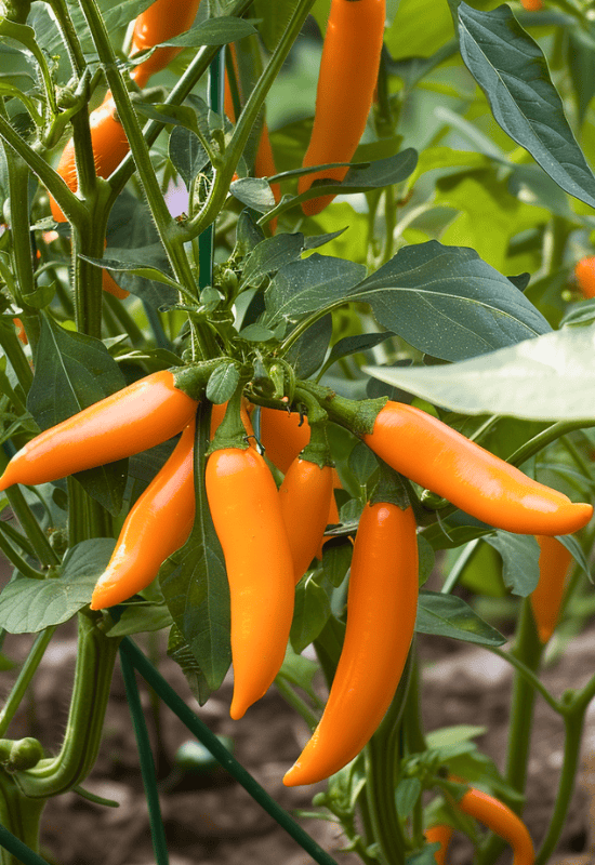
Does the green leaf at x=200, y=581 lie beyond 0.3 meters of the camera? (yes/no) Yes.
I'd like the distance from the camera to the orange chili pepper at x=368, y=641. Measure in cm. 48.6 centimeters.
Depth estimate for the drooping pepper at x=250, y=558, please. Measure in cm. 45.7 centimeters.
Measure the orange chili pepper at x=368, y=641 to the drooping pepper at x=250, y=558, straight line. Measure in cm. 6.2 centimeters.
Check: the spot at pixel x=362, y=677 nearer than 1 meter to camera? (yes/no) Yes.
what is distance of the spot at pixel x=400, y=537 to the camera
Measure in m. 0.488 meters.
